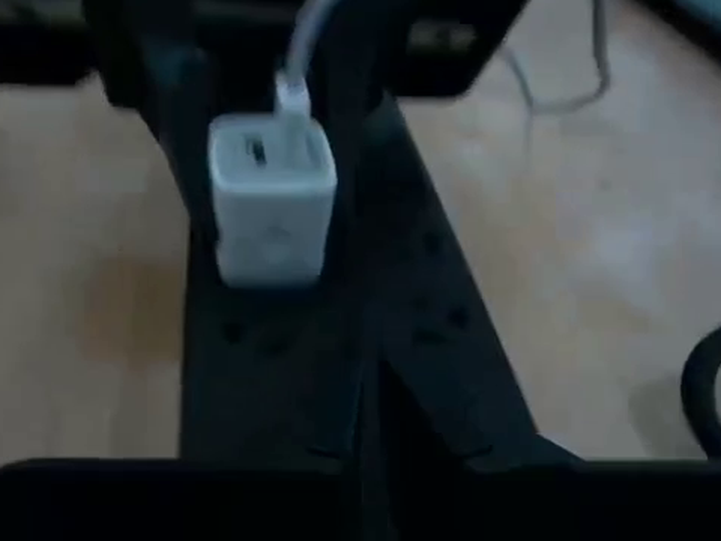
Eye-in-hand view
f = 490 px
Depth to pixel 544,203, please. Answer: Somewhere near 0.247 m.
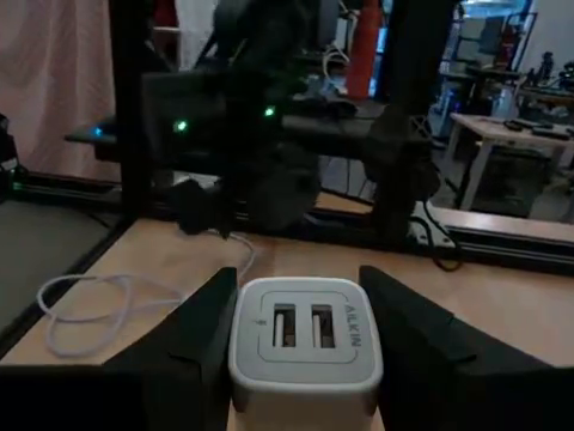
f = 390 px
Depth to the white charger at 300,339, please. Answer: Somewhere near 0.075 m.
